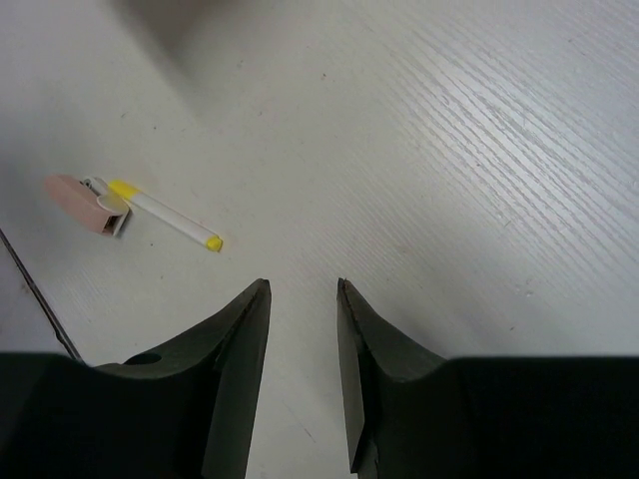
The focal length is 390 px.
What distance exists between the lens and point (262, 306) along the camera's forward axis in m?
0.132

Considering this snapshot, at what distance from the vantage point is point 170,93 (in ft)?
1.035

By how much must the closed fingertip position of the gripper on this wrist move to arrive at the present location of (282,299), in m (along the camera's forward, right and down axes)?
(0.136, -0.021, 0.023)

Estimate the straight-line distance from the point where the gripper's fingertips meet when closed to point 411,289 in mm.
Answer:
119

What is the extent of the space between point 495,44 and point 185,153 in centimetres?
23.1

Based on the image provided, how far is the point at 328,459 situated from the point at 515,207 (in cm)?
21.1

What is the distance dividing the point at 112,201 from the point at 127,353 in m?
0.137

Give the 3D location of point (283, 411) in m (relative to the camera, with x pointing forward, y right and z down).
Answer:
(0.289, -0.027, 0.123)

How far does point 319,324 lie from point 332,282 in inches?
1.26

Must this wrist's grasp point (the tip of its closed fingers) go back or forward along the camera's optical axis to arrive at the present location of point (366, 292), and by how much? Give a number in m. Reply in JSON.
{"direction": "forward", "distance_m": 0.111}

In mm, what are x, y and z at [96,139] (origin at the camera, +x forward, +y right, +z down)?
(351, -202, -96)

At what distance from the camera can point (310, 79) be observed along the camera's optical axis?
26.8 centimetres

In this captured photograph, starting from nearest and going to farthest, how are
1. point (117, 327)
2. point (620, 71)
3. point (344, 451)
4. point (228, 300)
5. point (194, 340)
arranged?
point (194, 340), point (620, 71), point (344, 451), point (228, 300), point (117, 327)

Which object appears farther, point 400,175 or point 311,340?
point 311,340

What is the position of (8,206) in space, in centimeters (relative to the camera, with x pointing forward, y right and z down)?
(40.6, -32.7, -4.2)

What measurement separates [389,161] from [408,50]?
0.069m

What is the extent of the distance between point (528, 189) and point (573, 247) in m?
0.040

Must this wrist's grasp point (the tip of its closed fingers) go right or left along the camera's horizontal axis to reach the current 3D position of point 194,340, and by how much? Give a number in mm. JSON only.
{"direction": "left", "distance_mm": 22}

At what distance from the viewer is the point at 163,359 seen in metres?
0.074

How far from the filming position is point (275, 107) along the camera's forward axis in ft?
0.915

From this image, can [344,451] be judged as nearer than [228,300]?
Yes

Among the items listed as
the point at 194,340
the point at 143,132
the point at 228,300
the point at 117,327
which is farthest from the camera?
the point at 117,327

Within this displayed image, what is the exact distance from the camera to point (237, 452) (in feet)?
0.310

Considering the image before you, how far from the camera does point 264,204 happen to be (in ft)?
0.941

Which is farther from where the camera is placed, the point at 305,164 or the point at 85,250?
the point at 85,250

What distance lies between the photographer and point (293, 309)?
0.282 m

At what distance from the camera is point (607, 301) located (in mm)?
208
